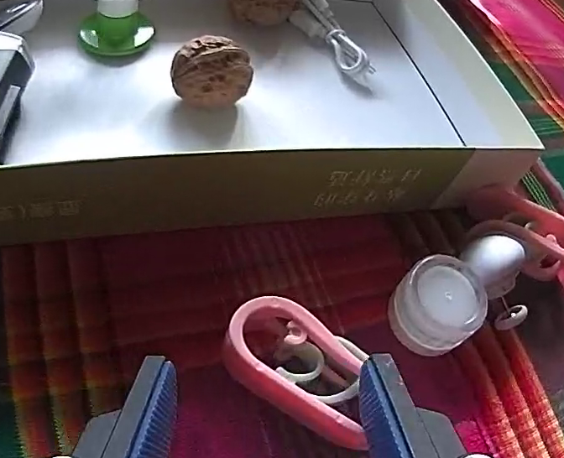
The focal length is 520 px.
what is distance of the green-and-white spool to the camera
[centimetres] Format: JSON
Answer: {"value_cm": 18.6}
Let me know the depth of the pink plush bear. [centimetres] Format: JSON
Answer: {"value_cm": null}
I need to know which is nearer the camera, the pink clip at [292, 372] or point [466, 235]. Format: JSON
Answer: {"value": "pink clip at [292, 372]"}
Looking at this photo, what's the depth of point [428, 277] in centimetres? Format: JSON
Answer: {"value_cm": 15.0}
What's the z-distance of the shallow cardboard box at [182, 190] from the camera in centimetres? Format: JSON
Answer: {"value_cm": 14.2}
